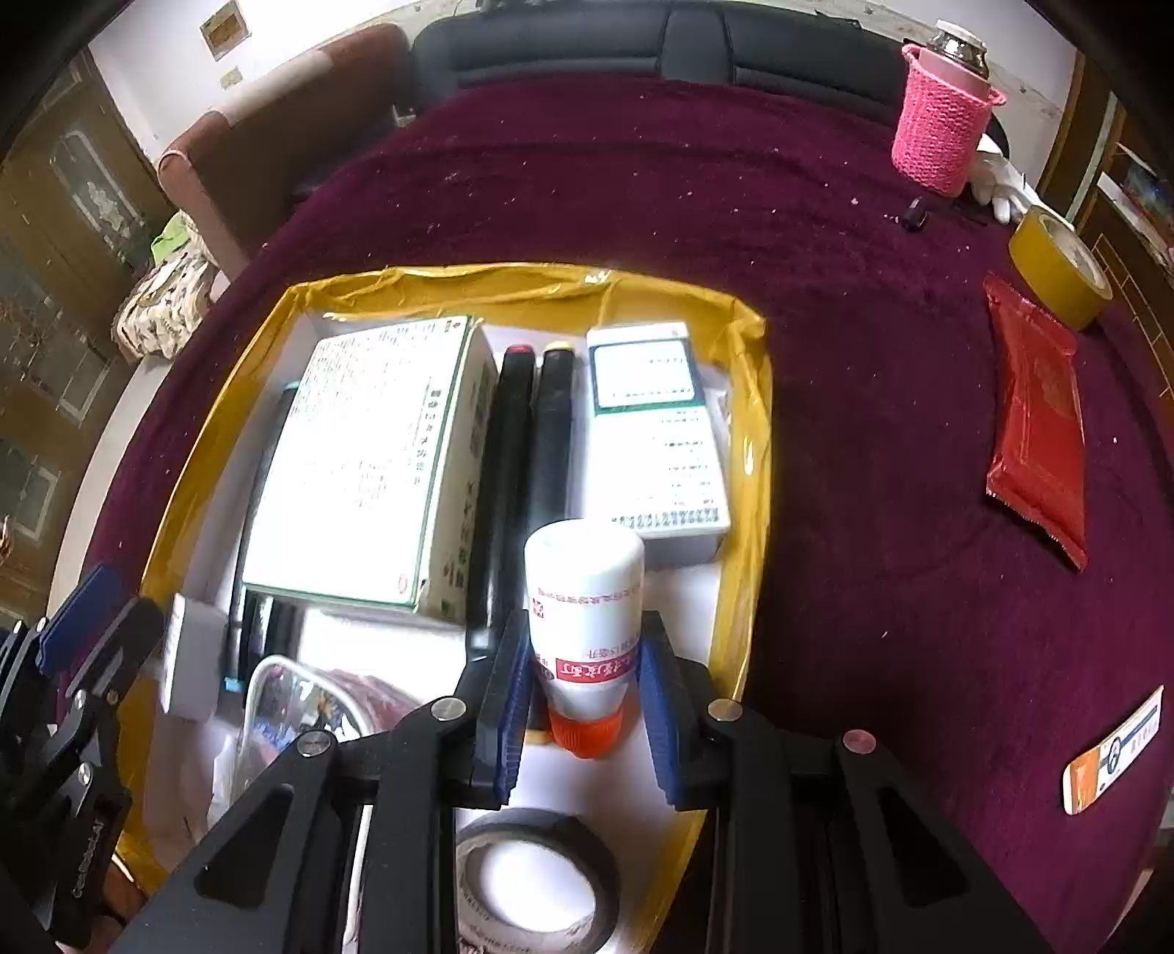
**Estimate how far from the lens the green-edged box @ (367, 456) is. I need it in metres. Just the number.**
0.13

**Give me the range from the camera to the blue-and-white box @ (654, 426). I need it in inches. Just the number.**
5

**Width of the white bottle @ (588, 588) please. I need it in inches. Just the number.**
1

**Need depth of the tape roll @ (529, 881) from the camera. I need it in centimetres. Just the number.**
11

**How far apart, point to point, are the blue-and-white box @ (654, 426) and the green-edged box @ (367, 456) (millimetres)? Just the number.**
88

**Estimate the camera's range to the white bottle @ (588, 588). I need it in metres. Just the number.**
0.09

